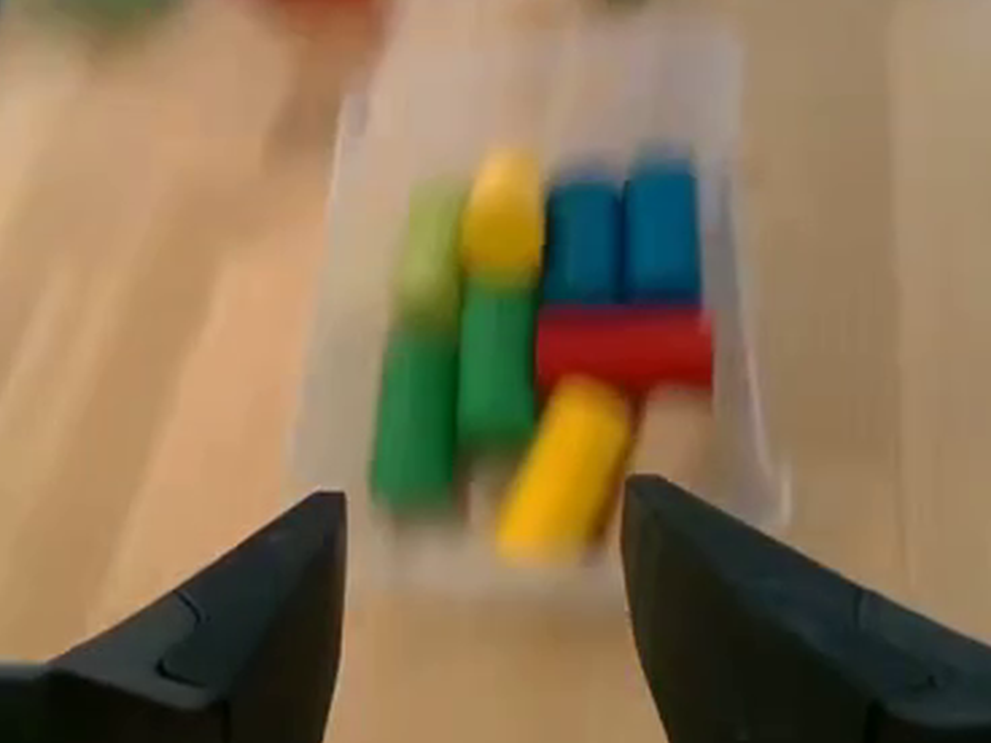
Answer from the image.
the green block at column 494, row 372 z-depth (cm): 31.2
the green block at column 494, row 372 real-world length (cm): 6.2
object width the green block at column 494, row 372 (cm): 2.6
